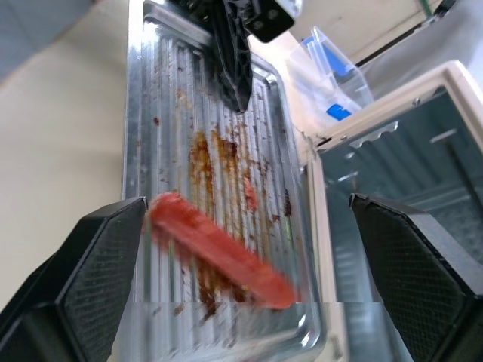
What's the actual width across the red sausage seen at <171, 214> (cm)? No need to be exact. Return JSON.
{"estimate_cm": 2}
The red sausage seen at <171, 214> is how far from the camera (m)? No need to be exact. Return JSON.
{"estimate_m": 0.15}
